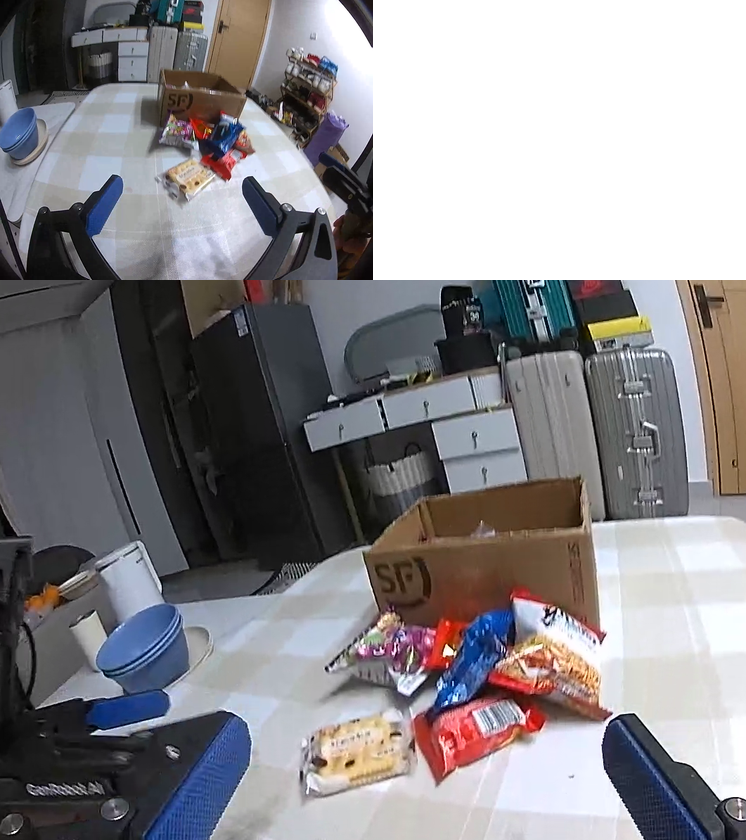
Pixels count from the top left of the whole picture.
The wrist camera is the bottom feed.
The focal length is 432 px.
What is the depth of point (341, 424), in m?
1.774
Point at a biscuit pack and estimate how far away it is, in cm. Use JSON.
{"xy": [357, 754], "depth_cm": 28.2}
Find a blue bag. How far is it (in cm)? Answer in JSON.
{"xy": [472, 660], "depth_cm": 27.8}
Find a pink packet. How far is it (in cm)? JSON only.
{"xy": [393, 649], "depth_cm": 34.2}
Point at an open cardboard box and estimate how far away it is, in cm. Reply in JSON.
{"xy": [497, 561], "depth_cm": 33.4}
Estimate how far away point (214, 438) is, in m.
2.075
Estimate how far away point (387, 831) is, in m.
0.234
